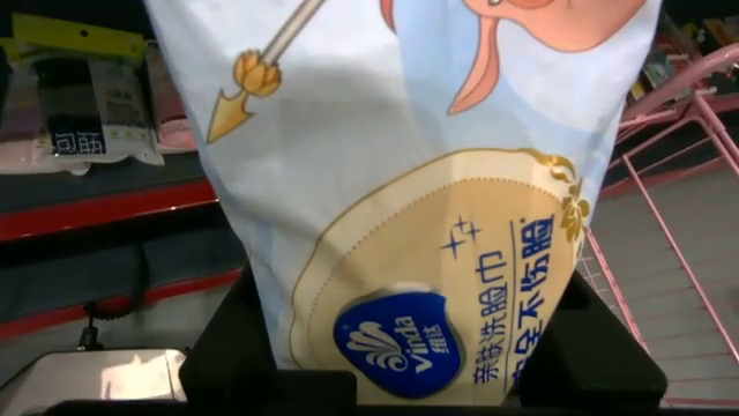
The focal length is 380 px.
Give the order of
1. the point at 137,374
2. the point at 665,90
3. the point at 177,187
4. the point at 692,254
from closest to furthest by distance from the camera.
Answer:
1. the point at 665,90
2. the point at 177,187
3. the point at 137,374
4. the point at 692,254

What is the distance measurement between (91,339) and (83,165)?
465 millimetres

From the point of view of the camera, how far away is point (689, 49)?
2.981ft

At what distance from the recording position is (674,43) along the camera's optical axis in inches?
35.59

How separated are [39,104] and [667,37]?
4.155 feet

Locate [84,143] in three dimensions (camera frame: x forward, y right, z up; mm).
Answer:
(511, -389, 89)

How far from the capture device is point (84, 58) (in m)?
0.557

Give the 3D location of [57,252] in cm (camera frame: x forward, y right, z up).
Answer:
(84.9, -70.9, -9.9)

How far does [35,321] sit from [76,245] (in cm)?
17.8

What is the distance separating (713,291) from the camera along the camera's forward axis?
3.996 feet

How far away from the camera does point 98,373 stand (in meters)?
0.726

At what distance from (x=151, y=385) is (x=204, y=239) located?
0.330 meters

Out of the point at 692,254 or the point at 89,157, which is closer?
the point at 89,157

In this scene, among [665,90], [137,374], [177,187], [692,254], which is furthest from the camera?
[692,254]

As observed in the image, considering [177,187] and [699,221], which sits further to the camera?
[699,221]

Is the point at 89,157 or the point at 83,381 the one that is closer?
the point at 89,157

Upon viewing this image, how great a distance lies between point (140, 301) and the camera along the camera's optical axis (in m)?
0.866

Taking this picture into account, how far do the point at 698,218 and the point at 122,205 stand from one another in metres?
1.672

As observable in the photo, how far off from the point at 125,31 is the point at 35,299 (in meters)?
0.630

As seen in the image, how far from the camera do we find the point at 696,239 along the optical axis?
1268 millimetres

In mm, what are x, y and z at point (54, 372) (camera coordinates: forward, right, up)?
(714, -600, -312)

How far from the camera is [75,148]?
0.505 metres

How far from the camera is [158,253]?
0.893 meters
